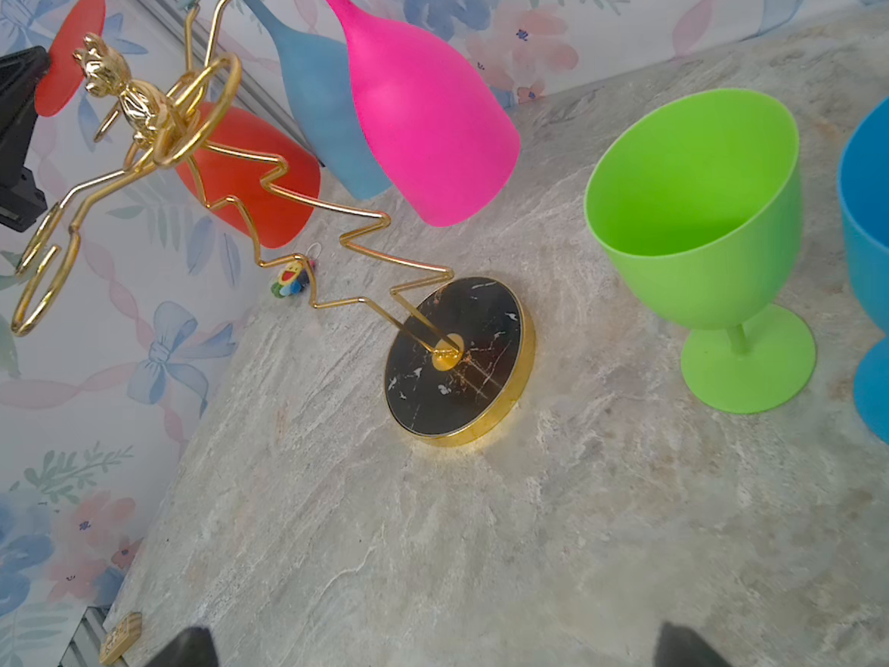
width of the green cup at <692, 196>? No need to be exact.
0.08 meters or so.

